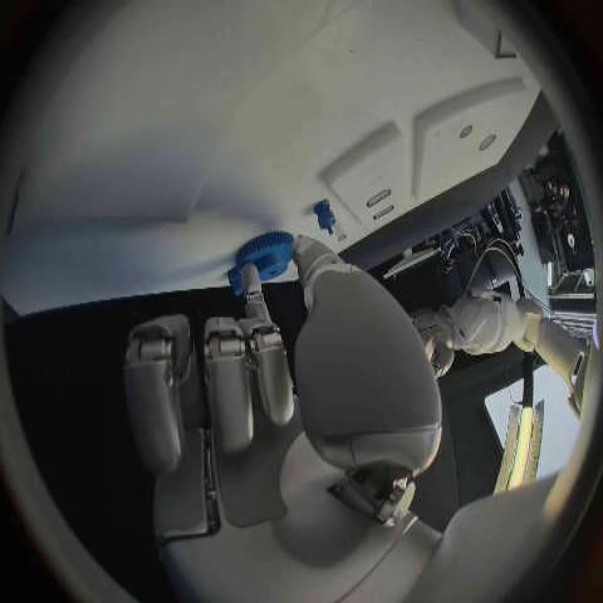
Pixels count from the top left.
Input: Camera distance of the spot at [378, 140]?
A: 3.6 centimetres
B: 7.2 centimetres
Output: B: 7.2 centimetres
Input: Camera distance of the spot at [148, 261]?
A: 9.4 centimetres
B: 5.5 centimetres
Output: A: 9.4 centimetres
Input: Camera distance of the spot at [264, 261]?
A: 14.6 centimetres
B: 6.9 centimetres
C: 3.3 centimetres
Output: A: 14.6 centimetres
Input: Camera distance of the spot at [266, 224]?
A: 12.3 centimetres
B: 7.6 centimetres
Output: A: 12.3 centimetres
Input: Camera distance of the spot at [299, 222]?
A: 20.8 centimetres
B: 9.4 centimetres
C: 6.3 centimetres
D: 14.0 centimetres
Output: D: 14.0 centimetres
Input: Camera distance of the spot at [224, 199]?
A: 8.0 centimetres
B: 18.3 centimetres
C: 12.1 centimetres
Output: A: 8.0 centimetres
